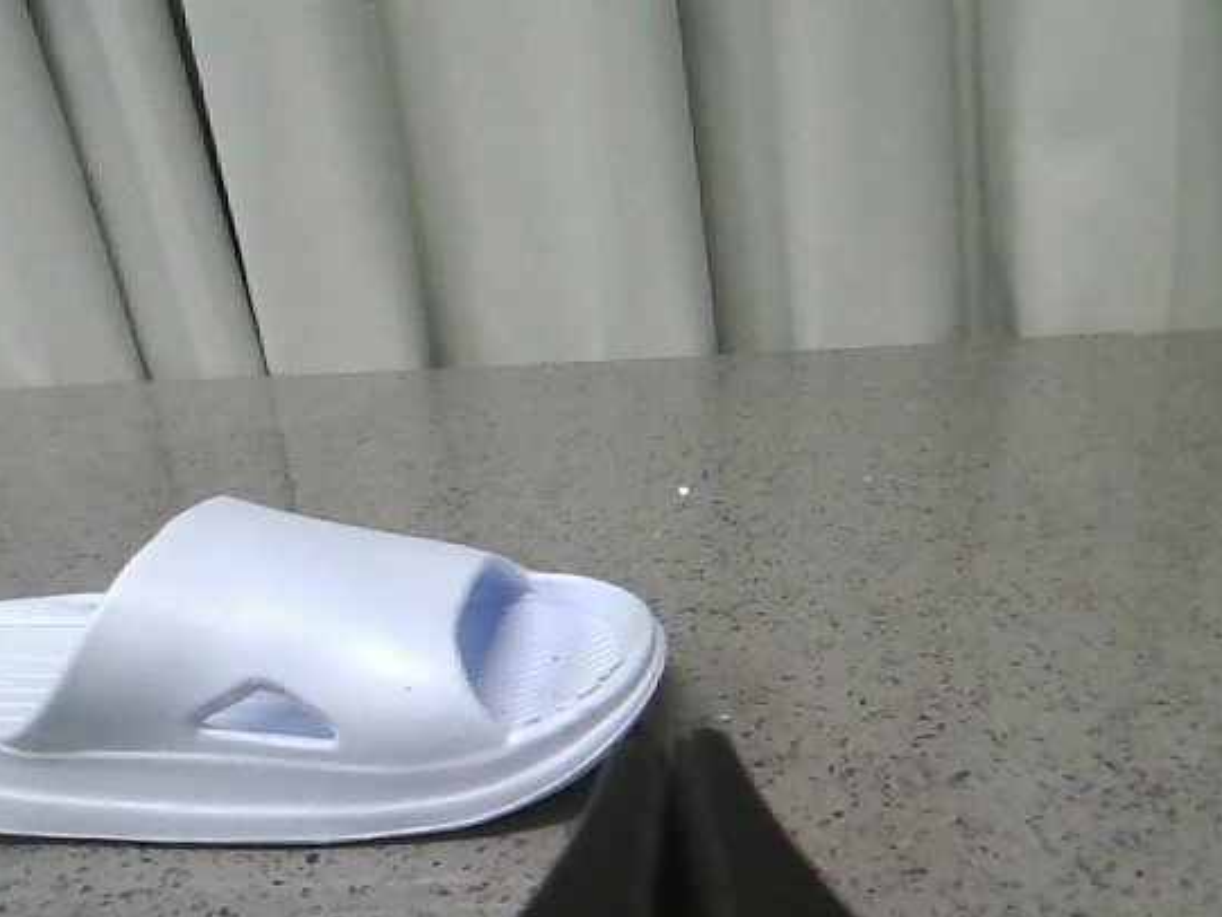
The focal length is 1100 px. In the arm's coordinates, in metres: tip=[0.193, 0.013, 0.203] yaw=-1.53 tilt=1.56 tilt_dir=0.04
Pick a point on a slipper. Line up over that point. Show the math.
Slipper: at (283, 676)
Going straight down, the gripper lands: below the picture
Gap right in the picture ≈ -0.090 m
Gap up in the picture ≈ 0.121 m
Picture right, in the arm's axes = (cos(yaw), sin(yaw)) = (cos(-1.53), sin(-1.53)) = (0.041, -0.999)
Picture up, in the arm's axes = (-sin(yaw), cos(yaw)) = (0.999, 0.041)
Move = gap right × picture right + gap up × picture up = -0.090 × (0.041, -0.999) + 0.121 × (0.999, 0.041) = (0.117, 0.095) m
New position = tip + move = (0.193, 0.013) + (0.117, 0.095) = (0.310, 0.108) m
Distance to move = √(0.117² + 0.095²) = 0.151 m
Already lined up (within 0.02 m)? 0.151 ≥ 0.02, so no
